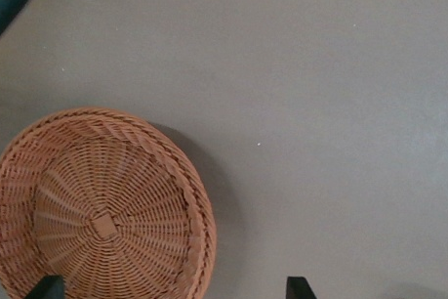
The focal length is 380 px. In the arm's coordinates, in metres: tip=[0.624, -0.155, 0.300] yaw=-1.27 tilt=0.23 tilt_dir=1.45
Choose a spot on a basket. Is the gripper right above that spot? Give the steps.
Basket: at (101, 229)
Going straight down, the gripper lands at: (246, 186)
Gap right in the picture ~ -0.179 m
Gap up in the picture ~ -0.055 m
Picture right, in the arm's axes = (cos(yaw), sin(yaw)) = (cos(-1.27), sin(-1.27)) = (0.296, -0.955)
Picture up, in the arm's axes = (-sin(yaw), cos(yaw)) = (0.955, 0.296)
Move = gap right * picture right + gap up * picture up = -0.179 * (0.296, -0.955) + (-0.055) * (0.955, 0.296) = (-0.106, 0.155) m
Target = tip + move = (0.624, -0.155) + (-0.106, 0.155) = (0.518, 0.000) m
Distance to move = sqrt((-0.106)**2 + 0.155**2) = 0.188 m
Lined up (within 0.02 m)? 0.188 >= 0.02, so no
